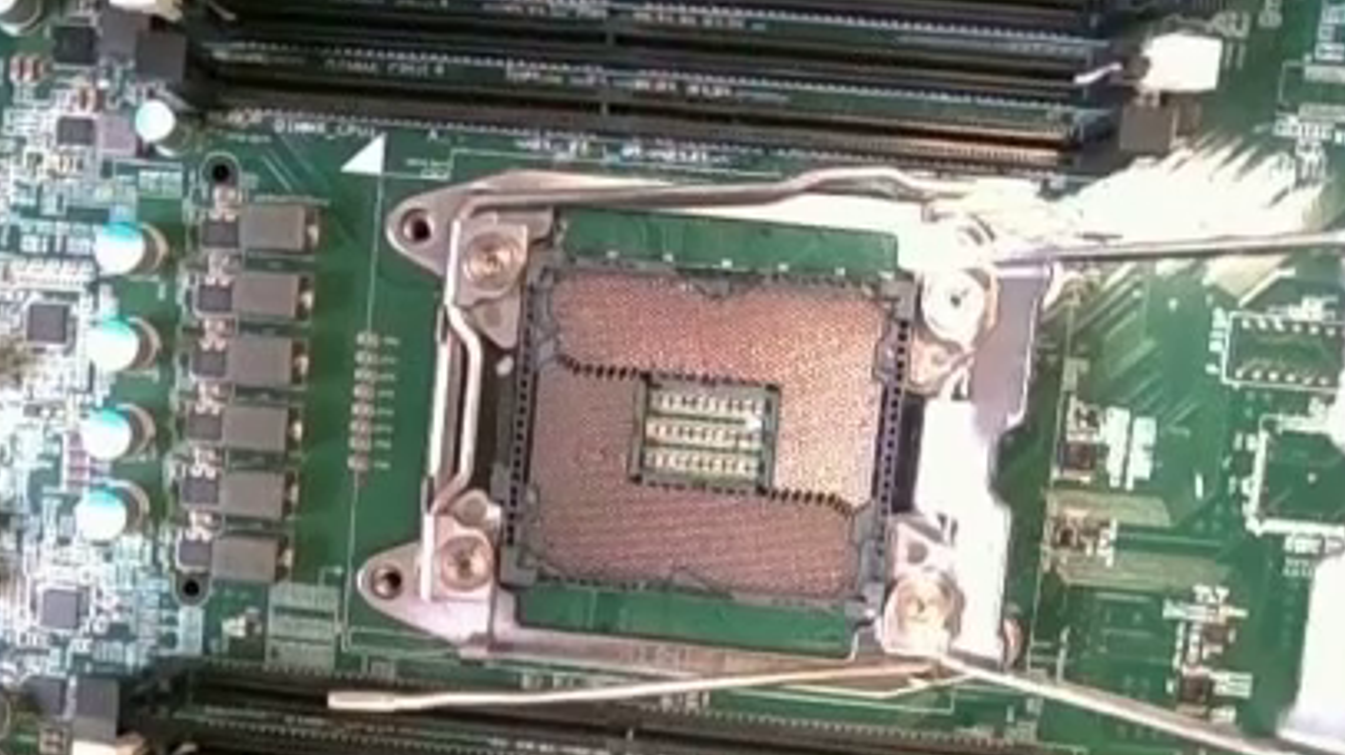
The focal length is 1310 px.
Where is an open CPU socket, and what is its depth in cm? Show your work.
Pixel: (687, 412)
Edges: (891, 664), (947, 204)
Apparent size = √((947 − 891)² + (664 − 204)²) = 463 px
True size ≈ 7.0 cm
Distance = focal length × true size ÷ apparent size = 1310 × 7.0 ÷ 463 = 19.8 cm
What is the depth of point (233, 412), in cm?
20.1
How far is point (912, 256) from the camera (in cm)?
19.7
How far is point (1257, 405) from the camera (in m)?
0.195
